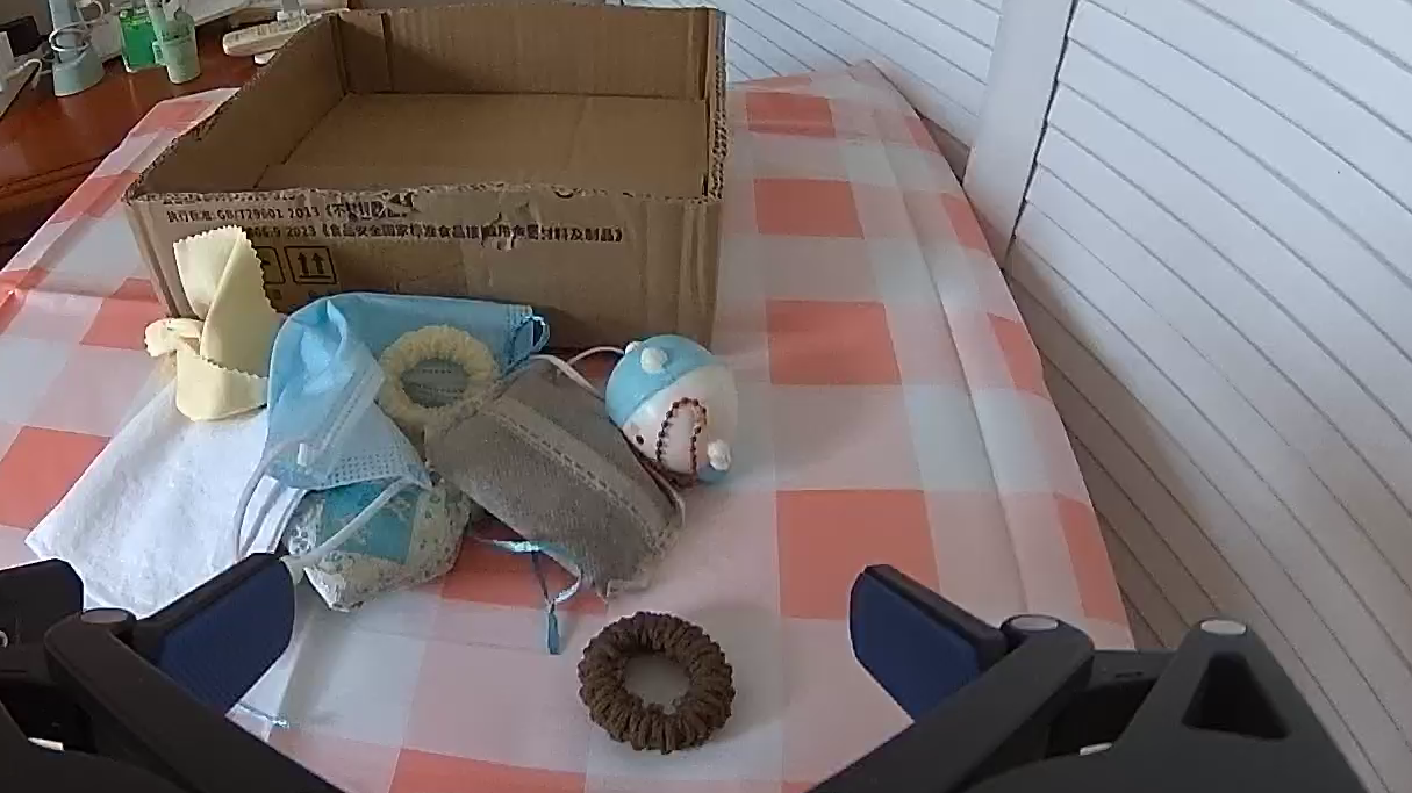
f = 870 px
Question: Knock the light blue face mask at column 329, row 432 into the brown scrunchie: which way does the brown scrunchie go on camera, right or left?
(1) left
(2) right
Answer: 2

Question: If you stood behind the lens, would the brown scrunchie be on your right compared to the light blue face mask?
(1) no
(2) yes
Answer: 2

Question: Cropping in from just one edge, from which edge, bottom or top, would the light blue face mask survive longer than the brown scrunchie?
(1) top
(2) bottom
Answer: 2

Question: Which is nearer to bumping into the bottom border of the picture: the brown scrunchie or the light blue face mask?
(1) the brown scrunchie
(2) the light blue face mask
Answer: 1

